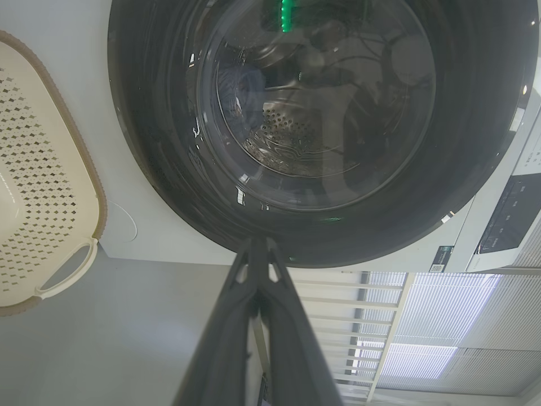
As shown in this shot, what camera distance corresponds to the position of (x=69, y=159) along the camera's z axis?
39.9 cm

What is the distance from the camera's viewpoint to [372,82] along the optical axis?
0.349 metres

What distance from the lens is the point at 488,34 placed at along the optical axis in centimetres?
25.4

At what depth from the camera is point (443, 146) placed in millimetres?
329

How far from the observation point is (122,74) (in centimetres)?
31.4

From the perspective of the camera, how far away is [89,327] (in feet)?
1.838

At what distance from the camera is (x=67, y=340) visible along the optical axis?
0.505 m

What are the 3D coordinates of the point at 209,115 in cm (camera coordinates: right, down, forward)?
(-8.6, -12.2, 38.7)

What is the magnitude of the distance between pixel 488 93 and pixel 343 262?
0.893ft

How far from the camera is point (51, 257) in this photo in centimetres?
37.6

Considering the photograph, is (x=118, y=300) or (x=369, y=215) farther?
(x=118, y=300)

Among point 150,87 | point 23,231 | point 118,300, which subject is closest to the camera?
point 150,87

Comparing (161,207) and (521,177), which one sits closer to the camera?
(521,177)

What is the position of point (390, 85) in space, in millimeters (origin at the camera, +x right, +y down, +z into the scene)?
(149, -145, 343)

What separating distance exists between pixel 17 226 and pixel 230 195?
0.340m

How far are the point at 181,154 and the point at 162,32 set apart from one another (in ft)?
0.471

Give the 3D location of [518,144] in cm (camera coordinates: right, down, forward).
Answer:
(28.1, -6.6, 31.0)

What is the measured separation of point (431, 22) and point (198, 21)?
24.4 cm

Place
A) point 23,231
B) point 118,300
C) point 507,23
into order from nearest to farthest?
point 507,23 < point 23,231 < point 118,300

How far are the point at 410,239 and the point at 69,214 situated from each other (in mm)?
509

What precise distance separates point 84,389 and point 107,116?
1.778 feet

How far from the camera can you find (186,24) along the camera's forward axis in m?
0.288

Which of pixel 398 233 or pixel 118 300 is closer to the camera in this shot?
pixel 398 233
